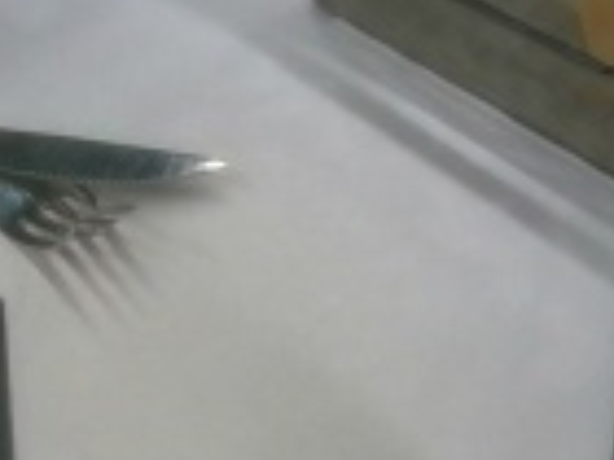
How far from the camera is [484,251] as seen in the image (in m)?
0.230

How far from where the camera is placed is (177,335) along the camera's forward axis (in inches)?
8.76

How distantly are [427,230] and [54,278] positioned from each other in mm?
94

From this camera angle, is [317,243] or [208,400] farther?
[317,243]

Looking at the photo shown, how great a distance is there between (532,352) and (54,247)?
122 millimetres

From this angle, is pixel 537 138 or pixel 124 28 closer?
pixel 537 138

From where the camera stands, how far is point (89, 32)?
12.01 inches

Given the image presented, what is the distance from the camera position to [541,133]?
24.9 centimetres

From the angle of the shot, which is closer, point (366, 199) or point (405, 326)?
point (405, 326)

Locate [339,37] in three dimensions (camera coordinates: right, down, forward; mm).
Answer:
(9, -57, 289)

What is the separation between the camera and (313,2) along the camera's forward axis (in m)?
0.301

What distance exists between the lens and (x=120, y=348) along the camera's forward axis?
222 millimetres

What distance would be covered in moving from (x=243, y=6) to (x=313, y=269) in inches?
4.34

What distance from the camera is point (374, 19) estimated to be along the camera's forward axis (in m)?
0.277

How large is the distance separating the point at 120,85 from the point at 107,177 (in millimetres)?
47

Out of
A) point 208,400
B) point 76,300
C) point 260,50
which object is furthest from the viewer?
point 260,50

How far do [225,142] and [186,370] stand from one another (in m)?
0.074

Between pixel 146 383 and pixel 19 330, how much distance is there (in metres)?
0.038

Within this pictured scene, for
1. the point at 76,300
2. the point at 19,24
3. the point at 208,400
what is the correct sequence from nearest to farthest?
the point at 208,400, the point at 76,300, the point at 19,24

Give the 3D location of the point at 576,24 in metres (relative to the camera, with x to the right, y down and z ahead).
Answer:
(0.072, -0.055, 0.268)

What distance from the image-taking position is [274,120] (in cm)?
26.8

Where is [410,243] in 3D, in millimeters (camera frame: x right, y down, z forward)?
(24, 4, 234)

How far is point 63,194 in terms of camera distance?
0.253 meters
